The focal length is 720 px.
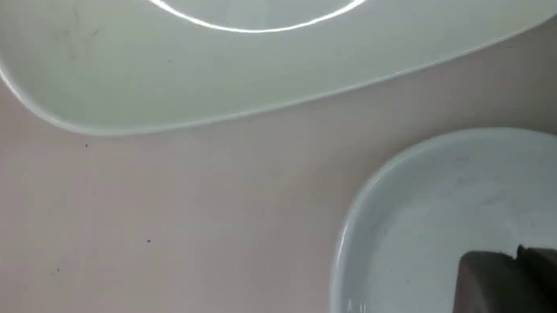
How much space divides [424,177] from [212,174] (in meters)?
0.08

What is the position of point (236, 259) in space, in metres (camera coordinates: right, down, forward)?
(-0.016, 0.038, 0.268)

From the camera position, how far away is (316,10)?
0.884 feet

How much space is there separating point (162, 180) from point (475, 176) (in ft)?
0.40

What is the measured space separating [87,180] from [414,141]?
0.13 metres

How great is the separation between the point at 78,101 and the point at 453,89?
151 millimetres

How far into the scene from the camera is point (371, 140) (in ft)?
0.94

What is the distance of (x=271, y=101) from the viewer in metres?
0.26

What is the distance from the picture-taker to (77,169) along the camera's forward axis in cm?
24.2

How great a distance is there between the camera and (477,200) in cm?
29.4

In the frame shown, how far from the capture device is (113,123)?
0.24 metres

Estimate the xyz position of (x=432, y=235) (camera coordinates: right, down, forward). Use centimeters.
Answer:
(6.2, 3.1, 29.5)

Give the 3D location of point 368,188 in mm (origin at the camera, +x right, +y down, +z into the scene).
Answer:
(33, 12, 266)

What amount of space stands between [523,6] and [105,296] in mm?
203

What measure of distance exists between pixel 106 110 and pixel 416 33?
0.410 ft

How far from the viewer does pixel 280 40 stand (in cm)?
26.4

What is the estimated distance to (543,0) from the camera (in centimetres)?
30.6

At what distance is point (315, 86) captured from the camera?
0.27m
